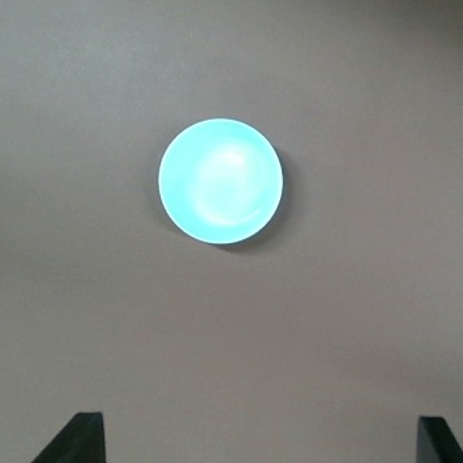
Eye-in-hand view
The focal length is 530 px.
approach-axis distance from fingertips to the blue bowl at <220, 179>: 396mm
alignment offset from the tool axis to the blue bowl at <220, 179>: left 69mm, then up 71mm
